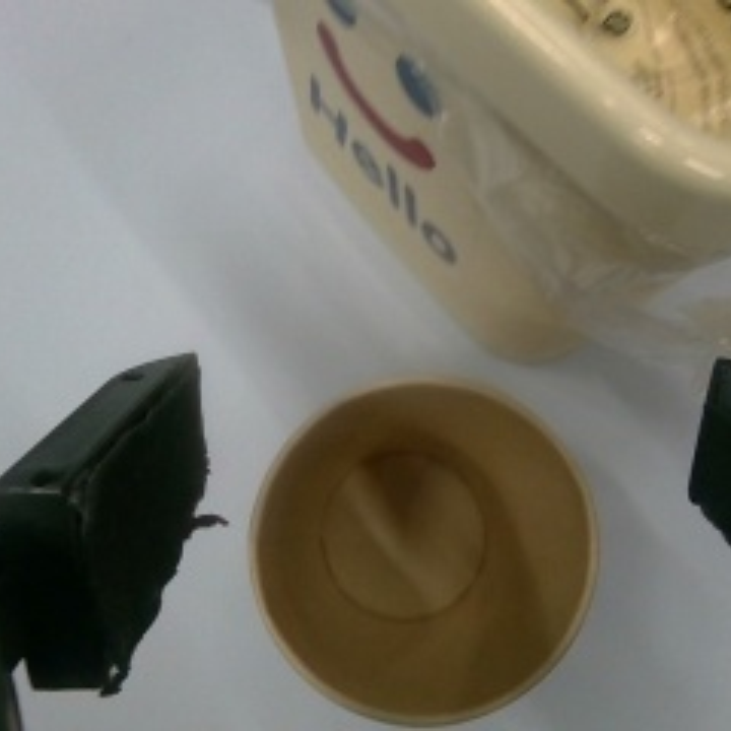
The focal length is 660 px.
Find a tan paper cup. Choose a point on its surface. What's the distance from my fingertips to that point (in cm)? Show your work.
Where the fingertips would meet: pixel (435, 403), depth: about 11.2 cm
Tan paper cup: pixel (424, 528), depth: about 21.9 cm
Forward = object depth - fingertip depth = 21.9 - 11.2 = 10.7 cm
Right of the fingertips: about 0.5 cm
Down from the fingertips: about 4.8 cm
Distance = sqrt(forward^2 + right^2 + down^2) = sqrt(10.7^2 + 0.5^2 + 4.8^2) = 11.7 cm
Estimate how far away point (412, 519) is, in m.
0.219
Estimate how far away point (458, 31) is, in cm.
10.5
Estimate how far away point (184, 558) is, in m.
0.216
